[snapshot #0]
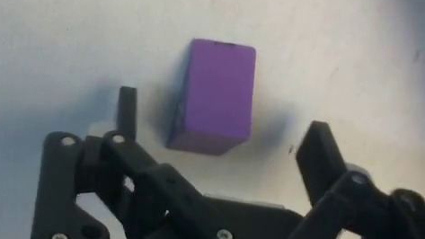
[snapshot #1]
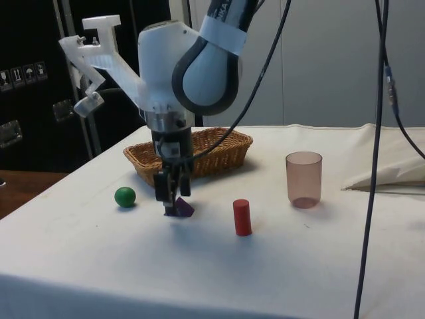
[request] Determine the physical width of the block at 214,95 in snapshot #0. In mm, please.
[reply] Approx. 30 mm
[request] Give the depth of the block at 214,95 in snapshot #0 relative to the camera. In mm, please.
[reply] Approx. 232 mm
